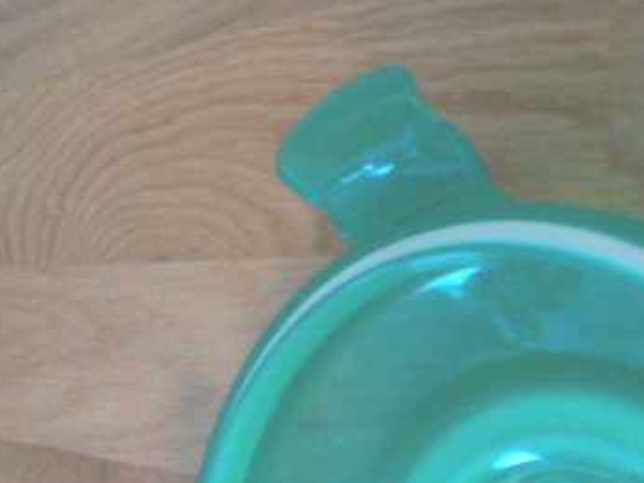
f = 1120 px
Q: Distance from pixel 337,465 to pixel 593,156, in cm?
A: ~7.4 cm
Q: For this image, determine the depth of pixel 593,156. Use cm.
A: 17.7 cm.
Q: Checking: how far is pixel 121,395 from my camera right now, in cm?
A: I'd estimate 28.0 cm.
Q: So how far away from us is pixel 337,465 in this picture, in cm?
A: I'd say 20.6 cm.
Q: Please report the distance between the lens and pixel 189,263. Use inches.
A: Roughly 10.2 in from the viewpoint.
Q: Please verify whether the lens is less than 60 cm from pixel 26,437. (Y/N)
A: Y
